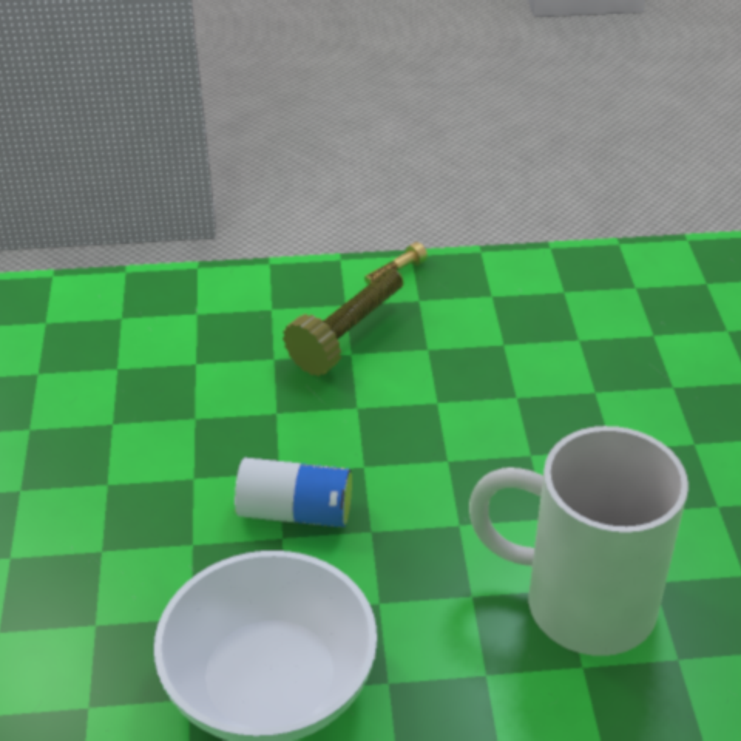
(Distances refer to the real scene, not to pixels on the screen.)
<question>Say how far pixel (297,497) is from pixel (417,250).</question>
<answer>0.251m.</answer>
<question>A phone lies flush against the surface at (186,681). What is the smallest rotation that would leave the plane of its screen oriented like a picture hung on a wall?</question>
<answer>41 deg.</answer>
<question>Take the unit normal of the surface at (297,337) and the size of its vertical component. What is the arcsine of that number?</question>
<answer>0 deg.</answer>
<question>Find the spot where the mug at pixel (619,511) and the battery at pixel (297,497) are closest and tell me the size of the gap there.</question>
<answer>0.074m.</answer>
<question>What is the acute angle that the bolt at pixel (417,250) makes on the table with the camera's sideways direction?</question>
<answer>42 deg.</answer>
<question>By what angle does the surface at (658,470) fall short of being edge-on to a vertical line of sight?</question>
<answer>0 deg.</answer>
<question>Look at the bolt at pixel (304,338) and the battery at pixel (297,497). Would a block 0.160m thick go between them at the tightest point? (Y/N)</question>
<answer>N.</answer>
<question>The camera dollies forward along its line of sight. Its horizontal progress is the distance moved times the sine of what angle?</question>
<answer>47 deg.</answer>
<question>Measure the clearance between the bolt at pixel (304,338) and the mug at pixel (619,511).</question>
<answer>0.168m.</answer>
